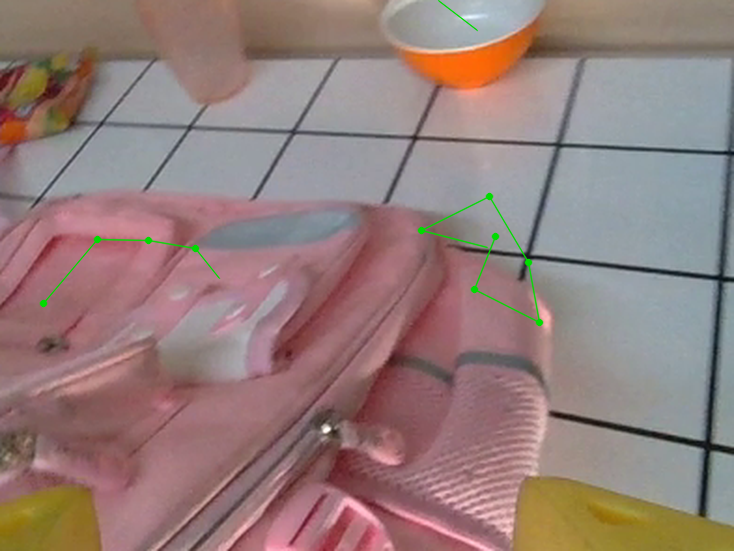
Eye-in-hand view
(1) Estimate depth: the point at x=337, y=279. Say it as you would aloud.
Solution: thirty-seven centimetres
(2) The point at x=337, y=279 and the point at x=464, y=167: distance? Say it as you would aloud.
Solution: eighteen centimetres
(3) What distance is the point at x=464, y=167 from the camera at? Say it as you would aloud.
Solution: fifty-one centimetres
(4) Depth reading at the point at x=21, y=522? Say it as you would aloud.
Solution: eight centimetres
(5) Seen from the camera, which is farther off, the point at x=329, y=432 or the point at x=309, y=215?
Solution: the point at x=309, y=215
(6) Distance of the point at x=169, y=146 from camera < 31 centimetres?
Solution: nope
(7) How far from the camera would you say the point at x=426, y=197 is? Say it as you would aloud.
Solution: fifty centimetres
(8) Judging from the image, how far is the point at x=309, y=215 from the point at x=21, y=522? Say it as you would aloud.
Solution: thirty-four centimetres
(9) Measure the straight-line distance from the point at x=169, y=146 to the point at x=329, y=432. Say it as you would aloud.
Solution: thirty-eight centimetres
